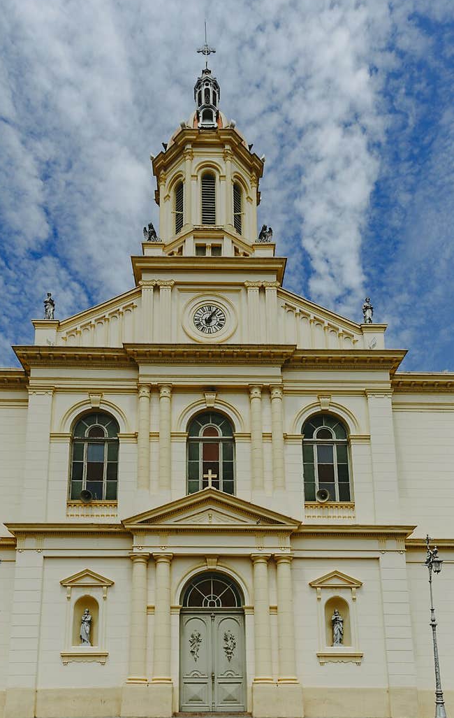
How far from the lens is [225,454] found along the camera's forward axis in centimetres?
2502

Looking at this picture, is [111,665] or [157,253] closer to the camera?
[111,665]

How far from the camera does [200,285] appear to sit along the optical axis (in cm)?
2668

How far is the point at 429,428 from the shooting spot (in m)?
26.6

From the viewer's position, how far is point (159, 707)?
72.0 feet

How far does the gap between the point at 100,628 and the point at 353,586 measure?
7.09 metres

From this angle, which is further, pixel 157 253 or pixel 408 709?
pixel 157 253

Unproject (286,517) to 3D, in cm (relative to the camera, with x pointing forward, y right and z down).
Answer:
(2353, 164, 440)

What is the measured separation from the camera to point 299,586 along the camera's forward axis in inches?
933

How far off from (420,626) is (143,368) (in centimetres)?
1090

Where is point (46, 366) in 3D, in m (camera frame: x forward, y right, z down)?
(25.52, -5.50, 0.23)

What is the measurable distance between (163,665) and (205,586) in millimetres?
2387

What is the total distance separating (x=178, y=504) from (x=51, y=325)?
7002 millimetres

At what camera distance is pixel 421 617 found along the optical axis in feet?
79.8

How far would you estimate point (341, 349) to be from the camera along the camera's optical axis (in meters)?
26.2

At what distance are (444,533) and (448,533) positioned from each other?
11 cm

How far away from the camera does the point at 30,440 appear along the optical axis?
24.7 meters

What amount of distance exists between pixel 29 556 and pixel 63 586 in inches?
50.3

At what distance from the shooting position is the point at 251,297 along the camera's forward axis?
87.1 ft

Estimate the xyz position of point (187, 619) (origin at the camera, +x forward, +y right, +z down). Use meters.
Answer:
(23.28, -1.09, 7.14)
